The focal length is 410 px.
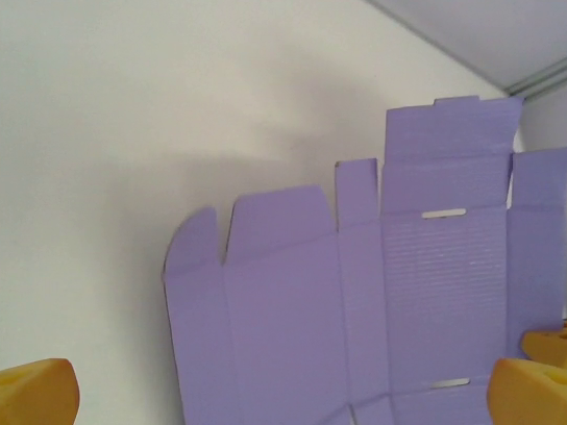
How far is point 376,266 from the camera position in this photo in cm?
29.2

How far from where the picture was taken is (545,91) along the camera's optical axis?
0.726 metres

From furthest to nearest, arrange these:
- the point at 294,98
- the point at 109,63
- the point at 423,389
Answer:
1. the point at 294,98
2. the point at 423,389
3. the point at 109,63

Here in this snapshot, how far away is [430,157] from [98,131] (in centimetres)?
21.9

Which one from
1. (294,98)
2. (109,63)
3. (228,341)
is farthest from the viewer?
(294,98)

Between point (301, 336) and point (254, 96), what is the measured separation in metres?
0.203

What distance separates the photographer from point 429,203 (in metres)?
0.288

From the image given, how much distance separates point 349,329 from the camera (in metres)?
0.292

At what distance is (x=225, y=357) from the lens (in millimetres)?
237

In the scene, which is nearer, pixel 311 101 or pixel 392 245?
pixel 392 245

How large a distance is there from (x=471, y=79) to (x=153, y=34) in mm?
543

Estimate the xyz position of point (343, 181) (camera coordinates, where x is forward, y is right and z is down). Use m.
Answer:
(0.274, 0.040, -0.020)

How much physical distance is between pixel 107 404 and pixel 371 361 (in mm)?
183

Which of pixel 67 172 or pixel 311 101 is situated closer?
pixel 67 172

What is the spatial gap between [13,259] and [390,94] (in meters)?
0.423

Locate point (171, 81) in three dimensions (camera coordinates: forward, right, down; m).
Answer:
(0.304, -0.083, -0.096)

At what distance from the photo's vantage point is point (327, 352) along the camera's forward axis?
11.19 inches

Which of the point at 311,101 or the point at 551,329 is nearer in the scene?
the point at 551,329

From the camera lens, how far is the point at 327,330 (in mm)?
283

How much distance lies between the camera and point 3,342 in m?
0.196

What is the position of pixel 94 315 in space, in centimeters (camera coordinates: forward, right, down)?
(22.5, -10.6, 5.7)

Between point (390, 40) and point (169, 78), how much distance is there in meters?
0.340

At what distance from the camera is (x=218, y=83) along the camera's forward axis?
33.1cm
